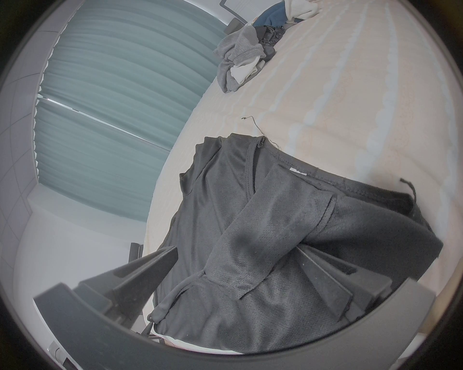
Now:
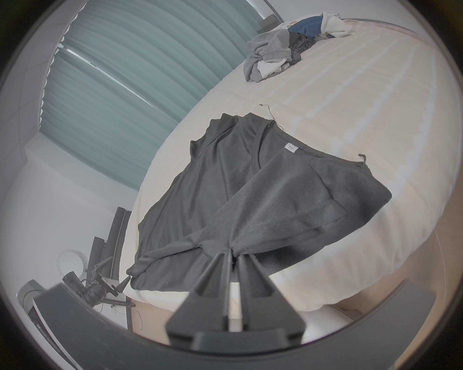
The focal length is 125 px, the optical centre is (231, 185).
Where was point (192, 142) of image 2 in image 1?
[181, 174]
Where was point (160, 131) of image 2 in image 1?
[155, 161]
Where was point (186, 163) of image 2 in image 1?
[180, 200]
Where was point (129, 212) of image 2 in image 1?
[142, 246]
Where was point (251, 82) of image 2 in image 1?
[229, 93]
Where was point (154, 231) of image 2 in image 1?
[164, 277]
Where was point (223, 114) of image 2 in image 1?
[206, 138]
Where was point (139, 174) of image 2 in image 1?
[145, 206]
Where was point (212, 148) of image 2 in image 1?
[201, 182]
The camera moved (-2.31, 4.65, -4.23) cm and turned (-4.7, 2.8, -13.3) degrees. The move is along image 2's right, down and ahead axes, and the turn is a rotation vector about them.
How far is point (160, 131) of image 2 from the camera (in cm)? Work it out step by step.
Same point in image 1: (155, 161)
Lens distortion: too large to triangulate
Depth by eye: about 150.5 cm
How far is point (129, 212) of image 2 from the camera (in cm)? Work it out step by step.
Same point in image 1: (142, 246)
Lens distortion: too large to triangulate
Depth by eye: about 181.8 cm
